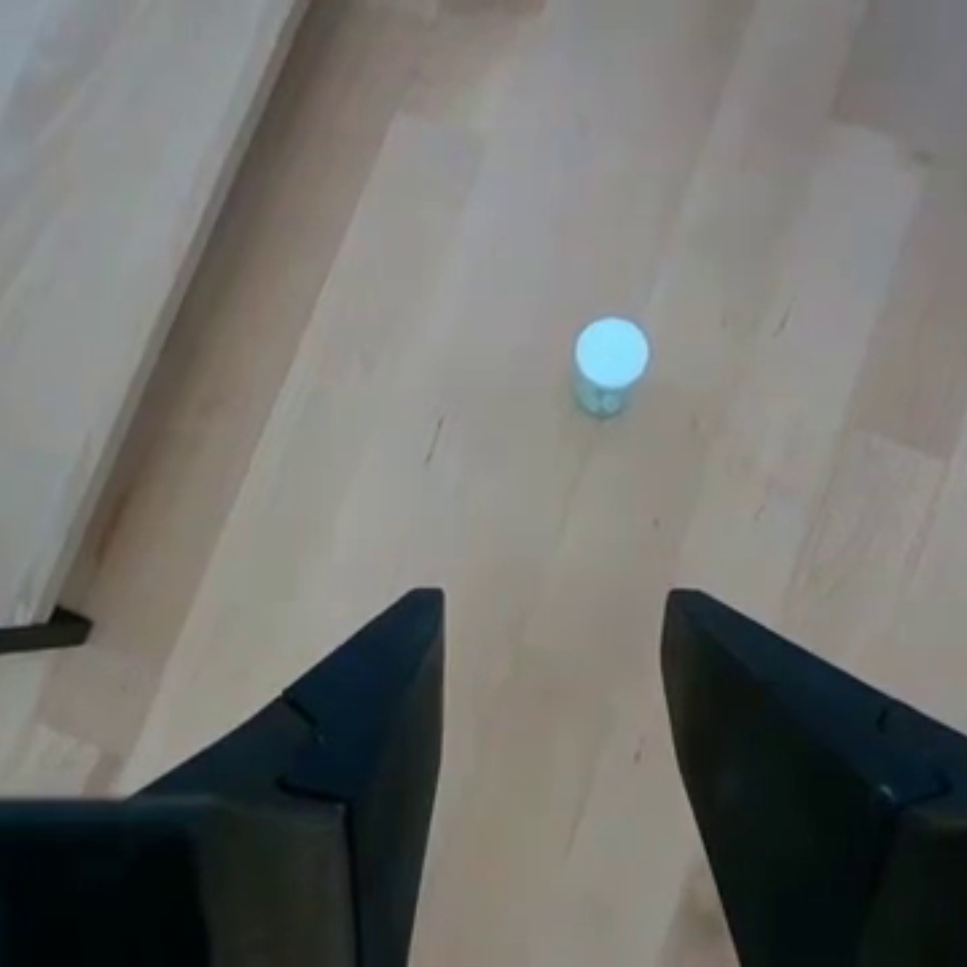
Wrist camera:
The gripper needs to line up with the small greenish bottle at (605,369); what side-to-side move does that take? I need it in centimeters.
3.8 cm right
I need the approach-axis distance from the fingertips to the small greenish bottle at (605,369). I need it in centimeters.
Around 22.1 cm
